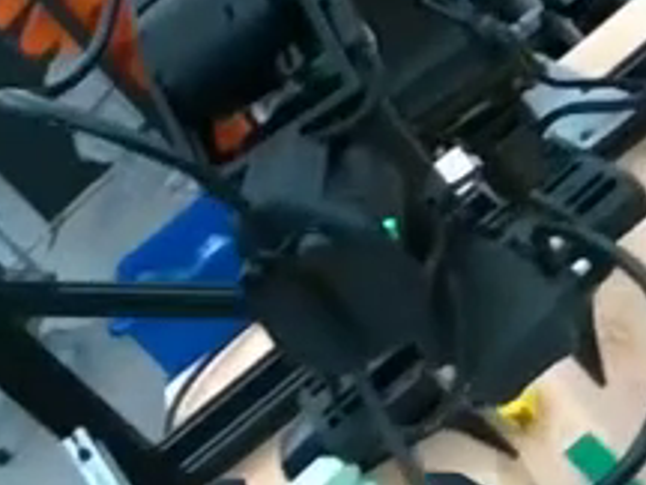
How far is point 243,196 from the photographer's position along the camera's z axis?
36.0 cm

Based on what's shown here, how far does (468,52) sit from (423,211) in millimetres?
269

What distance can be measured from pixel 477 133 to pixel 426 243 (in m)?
0.309

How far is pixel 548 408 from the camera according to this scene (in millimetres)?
560

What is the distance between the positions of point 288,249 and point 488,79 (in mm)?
354

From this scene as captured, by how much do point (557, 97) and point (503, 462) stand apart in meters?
0.318

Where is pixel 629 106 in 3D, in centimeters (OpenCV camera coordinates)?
(21.0, -9.2, 70.7)

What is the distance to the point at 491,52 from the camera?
0.641 metres

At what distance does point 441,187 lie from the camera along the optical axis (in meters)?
0.406

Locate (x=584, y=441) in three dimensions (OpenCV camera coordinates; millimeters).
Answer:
(130, 101, 492)

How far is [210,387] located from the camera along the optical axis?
0.812 metres

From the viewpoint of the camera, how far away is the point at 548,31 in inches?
90.99

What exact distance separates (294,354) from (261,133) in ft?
0.290

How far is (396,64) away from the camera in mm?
631

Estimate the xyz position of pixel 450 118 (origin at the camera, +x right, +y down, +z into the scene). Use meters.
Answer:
(0.081, -0.079, 0.659)

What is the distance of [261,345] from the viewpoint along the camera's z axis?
2.653 feet

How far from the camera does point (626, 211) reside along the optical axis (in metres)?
0.441
